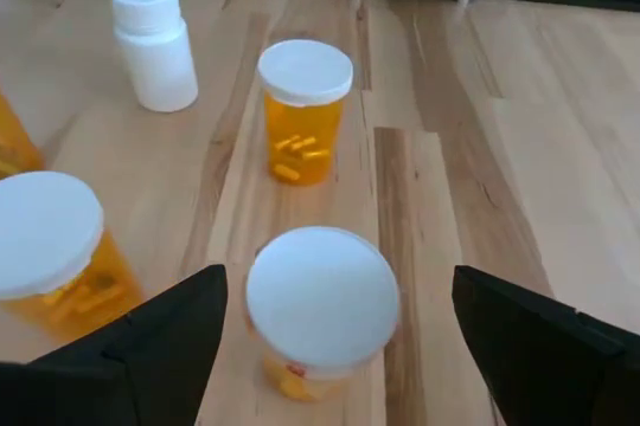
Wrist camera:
If this photo were rotated 90 degrees counterclockwise, would the white cap at pixel (19, 236) end up above or below the pill bottle at pixel (304, 65)?
=> below
With only the camera's flash lighting them and equally reflective surfaces, which should I tell someone will look dimmer, the pill bottle at pixel (304, 65) or the white cap at pixel (19, 236)?
=> the pill bottle
Taking horizontal pixel position as a number rising toward the right, does the white cap at pixel (19, 236) score lower than the pill bottle at pixel (304, 65)?
=> yes
